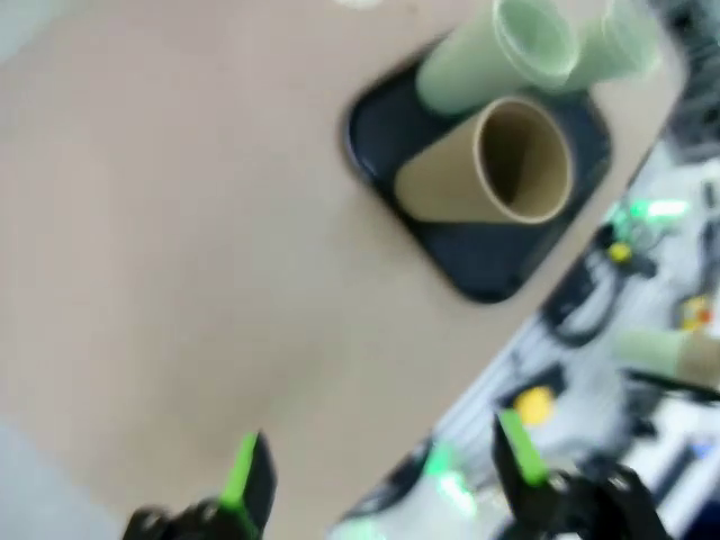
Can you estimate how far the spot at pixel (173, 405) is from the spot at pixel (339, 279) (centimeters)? About 19.7 cm
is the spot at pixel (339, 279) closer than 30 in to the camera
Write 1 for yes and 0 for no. 1
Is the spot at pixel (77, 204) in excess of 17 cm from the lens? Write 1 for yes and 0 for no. 1
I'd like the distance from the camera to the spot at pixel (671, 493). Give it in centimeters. About 76.2 cm
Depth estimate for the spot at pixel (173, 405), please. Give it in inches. About 13.5 in
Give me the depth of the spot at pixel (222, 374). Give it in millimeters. About 355 mm
